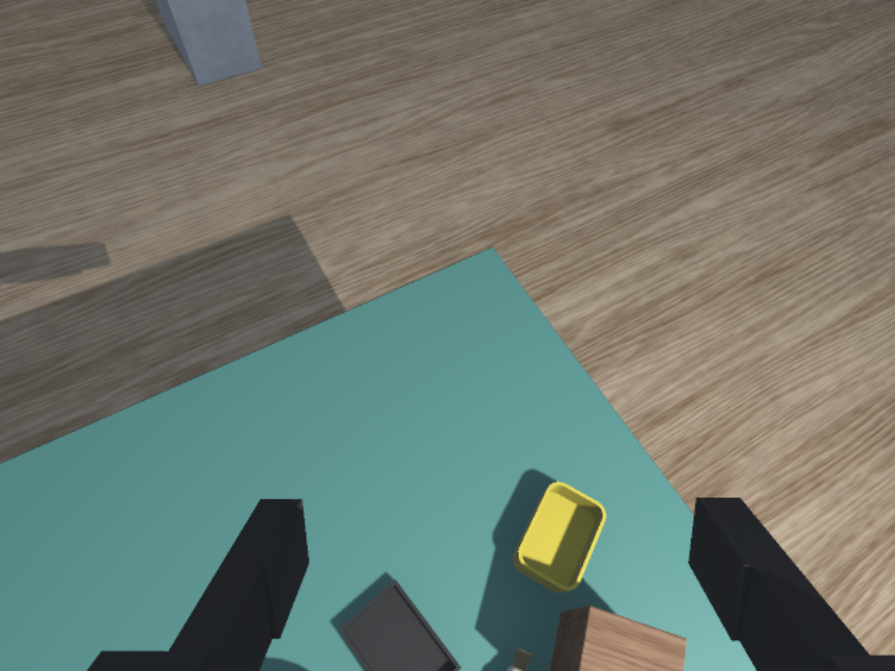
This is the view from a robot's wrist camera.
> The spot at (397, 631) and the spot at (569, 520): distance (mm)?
145
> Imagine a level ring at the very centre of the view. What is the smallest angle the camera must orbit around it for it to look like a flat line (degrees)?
61
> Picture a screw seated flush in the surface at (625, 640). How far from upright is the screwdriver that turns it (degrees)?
0
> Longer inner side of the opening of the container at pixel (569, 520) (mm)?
62
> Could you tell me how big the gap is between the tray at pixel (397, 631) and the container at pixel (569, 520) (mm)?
71
